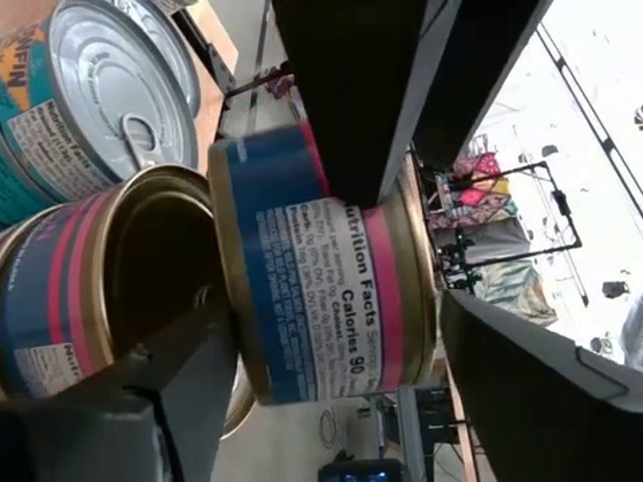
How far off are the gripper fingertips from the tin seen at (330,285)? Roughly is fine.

0.02 m

